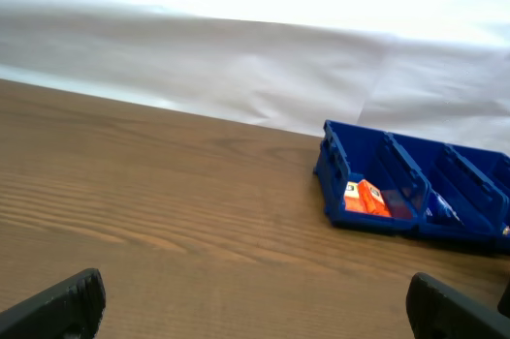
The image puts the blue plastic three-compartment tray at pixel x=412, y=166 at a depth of 15.6 inches.
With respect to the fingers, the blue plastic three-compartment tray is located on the right.
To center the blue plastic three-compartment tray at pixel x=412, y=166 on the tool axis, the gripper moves 7.4 inches to the right and 3.6 inches down.
